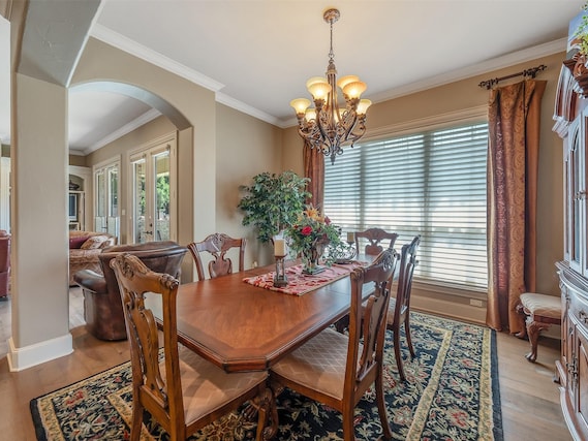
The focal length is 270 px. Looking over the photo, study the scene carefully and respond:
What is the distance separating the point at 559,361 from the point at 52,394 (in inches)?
144

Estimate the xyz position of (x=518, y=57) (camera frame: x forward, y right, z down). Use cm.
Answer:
(288, 232, -169)

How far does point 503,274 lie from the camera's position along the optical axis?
2.89 m

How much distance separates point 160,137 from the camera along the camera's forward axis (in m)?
4.37

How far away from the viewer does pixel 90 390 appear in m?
1.84

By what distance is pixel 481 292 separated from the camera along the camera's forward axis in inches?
124

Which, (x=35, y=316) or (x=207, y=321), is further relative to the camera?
(x=35, y=316)

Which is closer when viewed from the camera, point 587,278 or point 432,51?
point 587,278

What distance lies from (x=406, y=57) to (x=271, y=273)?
8.77 feet

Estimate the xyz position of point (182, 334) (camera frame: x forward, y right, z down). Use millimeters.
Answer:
(1134, -471, 479)

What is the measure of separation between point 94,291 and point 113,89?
2.04 meters

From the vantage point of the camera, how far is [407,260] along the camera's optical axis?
6.82ft

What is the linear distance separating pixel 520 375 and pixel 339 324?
4.57 ft

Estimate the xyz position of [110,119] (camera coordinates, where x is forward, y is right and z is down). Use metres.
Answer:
(4.92, -3.38, -1.86)

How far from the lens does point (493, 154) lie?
2958 millimetres

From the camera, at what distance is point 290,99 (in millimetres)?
4009

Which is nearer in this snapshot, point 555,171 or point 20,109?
point 20,109

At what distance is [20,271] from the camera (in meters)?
2.09

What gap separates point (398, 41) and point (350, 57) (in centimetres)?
48

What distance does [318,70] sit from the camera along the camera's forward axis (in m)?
3.19

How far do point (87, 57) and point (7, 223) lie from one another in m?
6.64

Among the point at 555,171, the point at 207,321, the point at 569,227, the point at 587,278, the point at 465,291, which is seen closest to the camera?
the point at 207,321

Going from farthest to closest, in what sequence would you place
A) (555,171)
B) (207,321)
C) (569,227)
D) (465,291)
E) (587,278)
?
(465,291), (555,171), (569,227), (587,278), (207,321)
